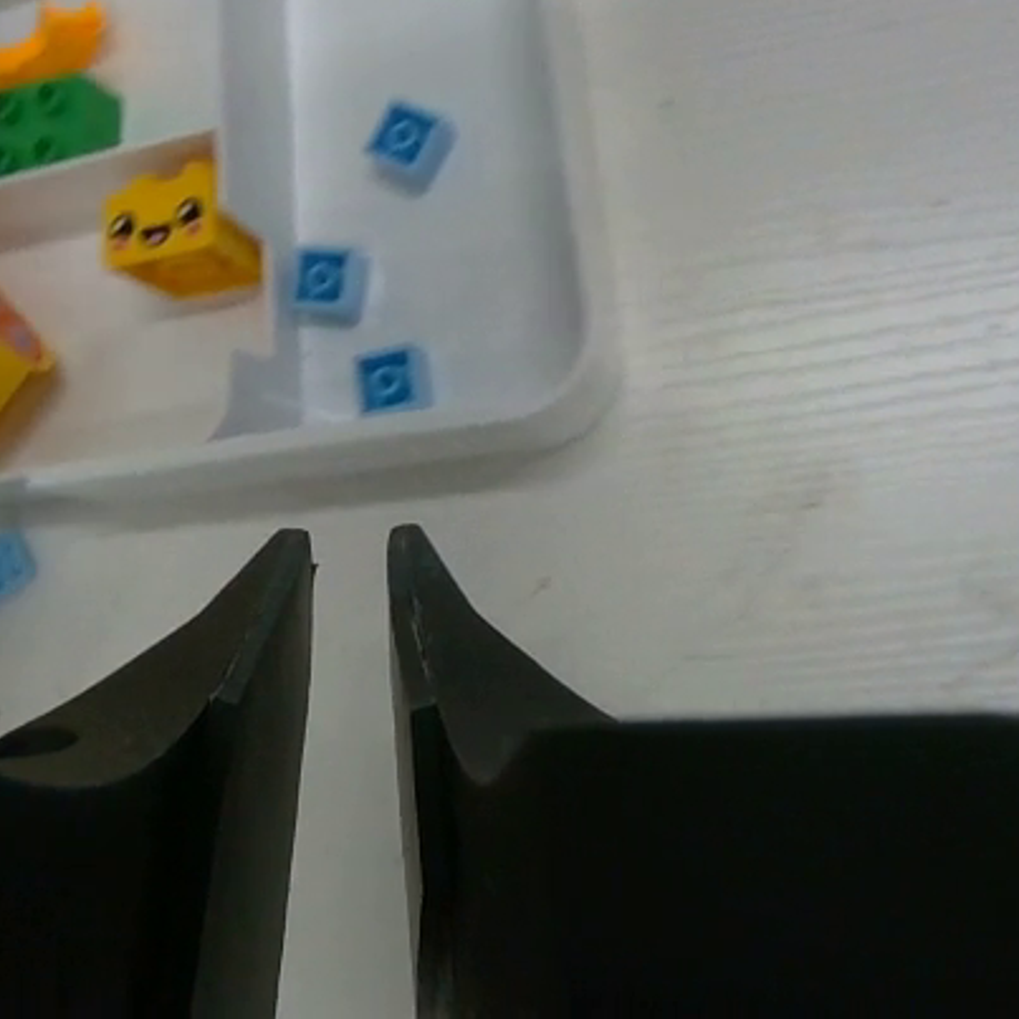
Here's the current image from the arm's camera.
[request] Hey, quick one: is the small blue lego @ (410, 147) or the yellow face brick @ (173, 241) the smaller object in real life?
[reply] The small blue lego
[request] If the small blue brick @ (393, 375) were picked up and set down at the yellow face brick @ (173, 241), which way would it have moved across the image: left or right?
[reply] Left
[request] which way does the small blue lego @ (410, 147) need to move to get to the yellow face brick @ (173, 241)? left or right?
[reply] Left
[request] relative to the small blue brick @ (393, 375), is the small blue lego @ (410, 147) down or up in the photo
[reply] Up
